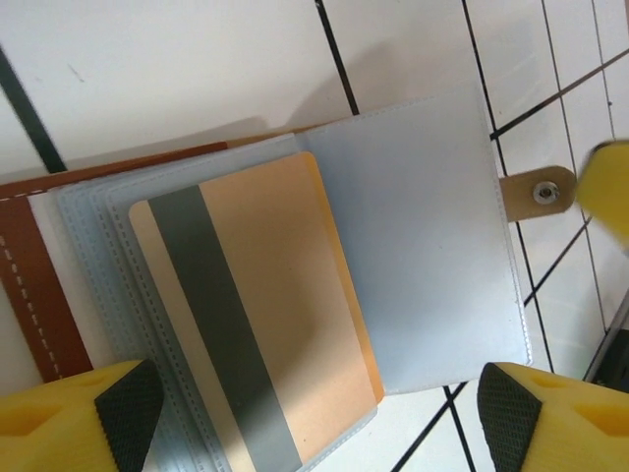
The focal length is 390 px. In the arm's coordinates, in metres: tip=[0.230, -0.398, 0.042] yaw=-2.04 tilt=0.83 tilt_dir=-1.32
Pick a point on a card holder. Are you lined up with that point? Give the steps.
Card holder: at (423, 226)
Going straight down, the gripper lands at: (285, 367)
Gap right in the picture ≈ 0.045 m
Gap up in the picture ≈ 0.040 m
Picture right, in the arm's axes = (cos(yaw), sin(yaw)) = (cos(-2.04), sin(-2.04)) = (-0.452, -0.892)
Picture up, in the arm's axes = (-sin(yaw), cos(yaw)) = (0.892, -0.452)
Move = gap right · picture right + gap up · picture up = 0.045 · (-0.452, -0.892) + 0.040 · (0.892, -0.452) = (0.015, -0.058) m
Goal = tip + move = (0.230, -0.398) + (0.015, -0.058) = (0.245, -0.456) m
Length of the move = √(0.015² + (-0.058)²) = 0.060 m
Lined up (within 0.02 m)? 0.060 ≥ 0.02, so no
